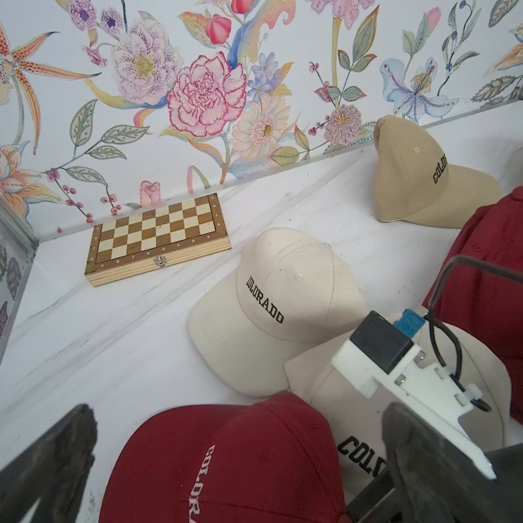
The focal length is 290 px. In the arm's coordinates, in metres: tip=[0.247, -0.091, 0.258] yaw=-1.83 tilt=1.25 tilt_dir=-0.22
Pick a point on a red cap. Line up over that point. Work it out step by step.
Red cap: at (231, 463)
Spot straight below the gripper: (271, 496)
Error right in the image ~ -0.031 m
Error up in the image ~ 0.021 m
Image right, in the arm's axes = (cos(yaw), sin(yaw)) = (cos(-1.83), sin(-1.83)) = (-0.256, -0.967)
Image up, in the arm's axes = (-sin(yaw), cos(yaw)) = (0.967, -0.256)
Move = error right * image right + error up * image up = -0.031 * (-0.256, -0.967) + 0.021 * (0.967, -0.256) = (0.028, 0.025) m
New position = tip + move = (0.247, -0.091) + (0.028, 0.025) = (0.275, -0.066) m
Distance to move = sqrt(0.028**2 + 0.025**2) = 0.038 m
Lined up to begin with (within 0.02 m)? 0.038 >= 0.02, so no
